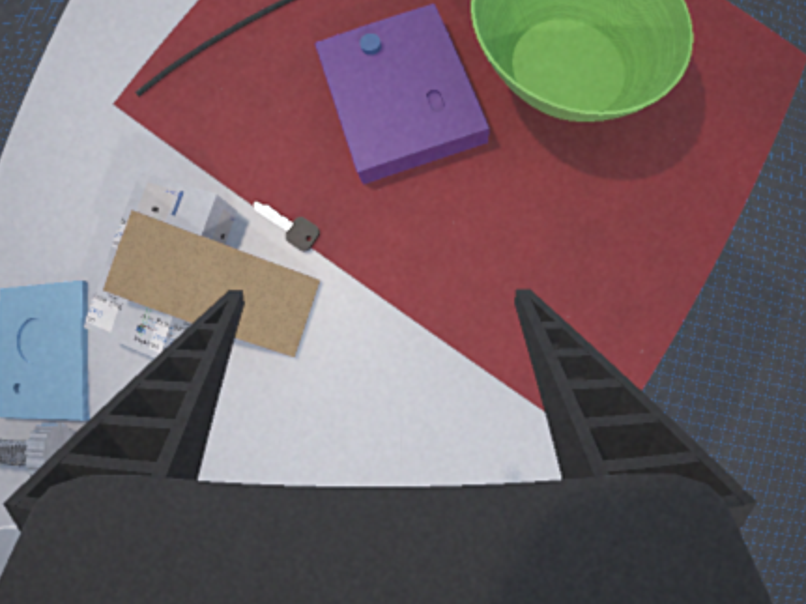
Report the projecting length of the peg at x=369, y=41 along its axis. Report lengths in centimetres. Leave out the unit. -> 0.6
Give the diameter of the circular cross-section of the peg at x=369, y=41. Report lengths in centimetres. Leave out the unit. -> 1.4
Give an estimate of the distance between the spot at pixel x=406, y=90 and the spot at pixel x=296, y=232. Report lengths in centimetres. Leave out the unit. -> 12.0
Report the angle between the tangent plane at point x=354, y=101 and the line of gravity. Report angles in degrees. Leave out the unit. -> 90
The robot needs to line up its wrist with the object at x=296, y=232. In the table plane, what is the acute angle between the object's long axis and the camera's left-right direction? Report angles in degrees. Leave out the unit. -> 33
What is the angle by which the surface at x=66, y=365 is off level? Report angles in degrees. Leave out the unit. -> 0
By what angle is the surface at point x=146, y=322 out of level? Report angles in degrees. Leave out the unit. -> 0
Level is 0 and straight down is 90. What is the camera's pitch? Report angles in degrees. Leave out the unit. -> 81
